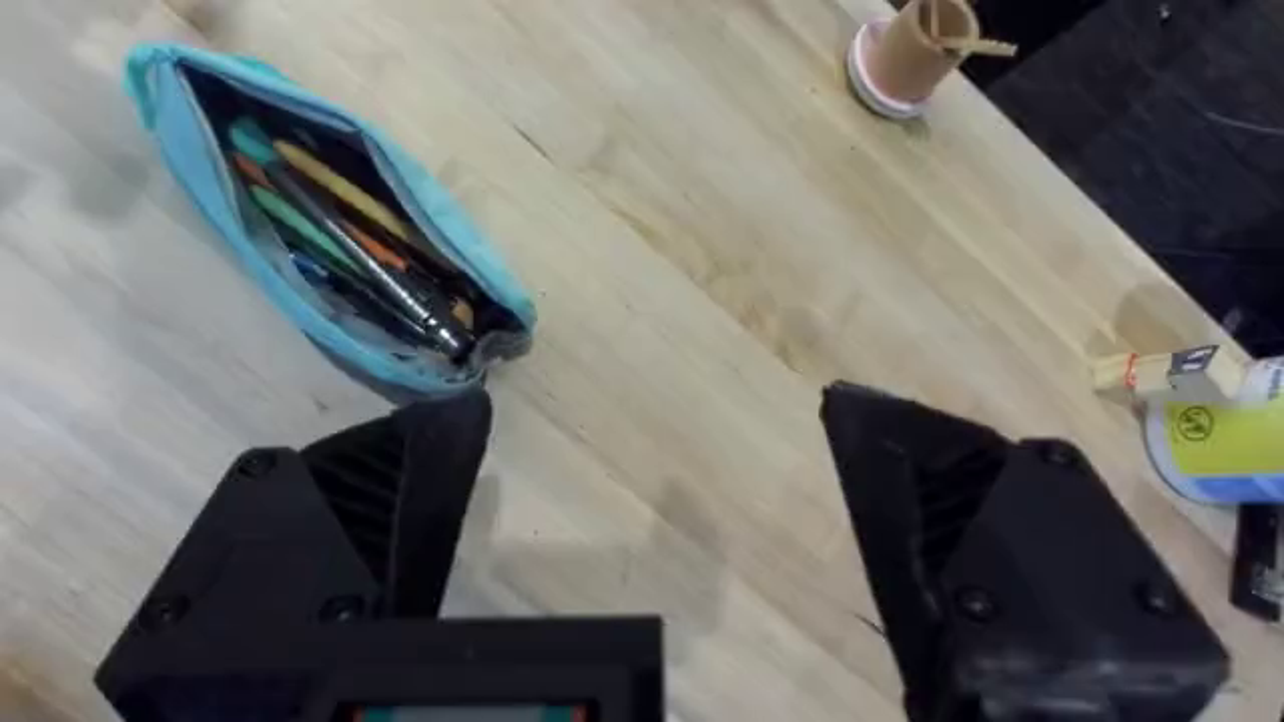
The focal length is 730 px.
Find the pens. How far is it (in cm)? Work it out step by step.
Pixel: (358, 239)
Endpoints: (272, 162), (468, 350)
Apparent size = sqrt((468 - 272)^2 + (350 - 162)^2) = 272 px
Real size: about 14.4 cm
Distance from the camera = focal length * real size / apparent size = 730 * 14.4 / 272 = 38.6 cm
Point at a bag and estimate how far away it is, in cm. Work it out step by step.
Pixel: (191, 101)
Endpoints: (253, 277), (390, 139)
Apparent size = sqrt((390 - 253)^2 + (277 - 139)^2) = 194 px
Real size: about 9.5 cm
Distance from the camera = focal length * real size / apparent size = 730 * 9.5 / 194 = 35.7 cm
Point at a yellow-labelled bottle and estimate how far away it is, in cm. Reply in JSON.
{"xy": [1214, 430], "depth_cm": 54.6}
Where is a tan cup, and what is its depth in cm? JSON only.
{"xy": [913, 47], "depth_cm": 52.1}
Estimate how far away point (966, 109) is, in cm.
61.3
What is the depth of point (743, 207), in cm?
52.6
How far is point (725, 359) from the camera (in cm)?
49.8
